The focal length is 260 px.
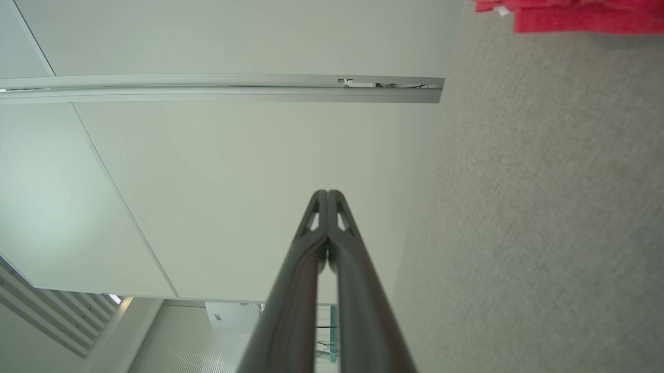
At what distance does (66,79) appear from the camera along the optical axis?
2.152ft

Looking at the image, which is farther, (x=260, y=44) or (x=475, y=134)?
(x=260, y=44)

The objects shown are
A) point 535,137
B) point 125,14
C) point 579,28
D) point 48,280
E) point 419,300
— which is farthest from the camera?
point 48,280

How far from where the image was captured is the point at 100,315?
208.2 centimetres

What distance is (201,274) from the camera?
1126 millimetres

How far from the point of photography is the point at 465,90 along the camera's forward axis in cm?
27.7

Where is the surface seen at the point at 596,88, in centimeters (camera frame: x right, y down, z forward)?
(13.9, -5.0, 12.6)

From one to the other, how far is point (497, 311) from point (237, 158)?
2.419 ft

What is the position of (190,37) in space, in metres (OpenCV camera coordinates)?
(-0.336, -0.351, 0.599)

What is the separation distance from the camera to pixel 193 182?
2.743 ft

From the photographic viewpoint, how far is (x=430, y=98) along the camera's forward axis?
26.12 inches

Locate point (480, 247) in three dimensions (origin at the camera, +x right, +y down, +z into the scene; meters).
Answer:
(0.138, 0.059, 0.231)

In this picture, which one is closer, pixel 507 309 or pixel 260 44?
pixel 507 309

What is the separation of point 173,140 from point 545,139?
85.1 centimetres

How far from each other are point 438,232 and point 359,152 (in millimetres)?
458

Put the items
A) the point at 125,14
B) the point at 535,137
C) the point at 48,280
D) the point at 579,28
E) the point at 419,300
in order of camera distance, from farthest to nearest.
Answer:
1. the point at 48,280
2. the point at 125,14
3. the point at 419,300
4. the point at 535,137
5. the point at 579,28

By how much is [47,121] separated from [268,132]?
0.679m

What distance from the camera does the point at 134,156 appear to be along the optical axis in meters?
0.786

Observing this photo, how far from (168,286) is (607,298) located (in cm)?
146.1

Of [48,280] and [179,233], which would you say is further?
[48,280]

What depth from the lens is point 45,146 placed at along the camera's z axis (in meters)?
0.771

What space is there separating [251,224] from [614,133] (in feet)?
3.095

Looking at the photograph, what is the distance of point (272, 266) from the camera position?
1070 mm
